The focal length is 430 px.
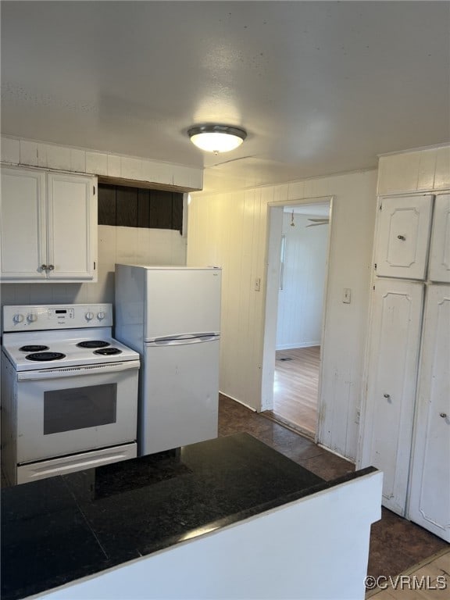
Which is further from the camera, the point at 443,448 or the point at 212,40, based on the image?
the point at 443,448

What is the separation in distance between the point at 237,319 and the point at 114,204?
1833 mm

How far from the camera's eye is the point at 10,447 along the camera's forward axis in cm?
256

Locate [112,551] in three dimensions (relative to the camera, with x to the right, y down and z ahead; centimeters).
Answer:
(-23, 52, 88)

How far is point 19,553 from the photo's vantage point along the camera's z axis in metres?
0.86

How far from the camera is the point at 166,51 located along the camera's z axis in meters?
1.37

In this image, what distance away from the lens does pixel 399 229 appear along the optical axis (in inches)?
102

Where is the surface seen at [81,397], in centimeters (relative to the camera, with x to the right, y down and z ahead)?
(-87, 59, 260)

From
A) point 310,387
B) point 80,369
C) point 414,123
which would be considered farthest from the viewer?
point 310,387

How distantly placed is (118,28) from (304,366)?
527 cm

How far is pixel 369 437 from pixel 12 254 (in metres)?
2.53

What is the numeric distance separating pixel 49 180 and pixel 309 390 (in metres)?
3.57

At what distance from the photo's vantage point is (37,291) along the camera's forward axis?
117 inches

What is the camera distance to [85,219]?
285 cm

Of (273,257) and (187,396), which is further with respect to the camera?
(273,257)

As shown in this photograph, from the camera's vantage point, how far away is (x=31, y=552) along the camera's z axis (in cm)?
87

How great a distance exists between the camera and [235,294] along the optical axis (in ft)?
14.8

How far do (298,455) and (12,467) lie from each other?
79.8 inches

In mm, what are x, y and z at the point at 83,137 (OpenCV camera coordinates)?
(-820, -948, 2496)

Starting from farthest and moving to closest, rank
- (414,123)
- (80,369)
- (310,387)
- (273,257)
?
(310,387)
(273,257)
(80,369)
(414,123)

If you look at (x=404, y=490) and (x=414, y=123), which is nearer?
(x=414, y=123)

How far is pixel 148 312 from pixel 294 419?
205 cm

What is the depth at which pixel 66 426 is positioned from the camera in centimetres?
254
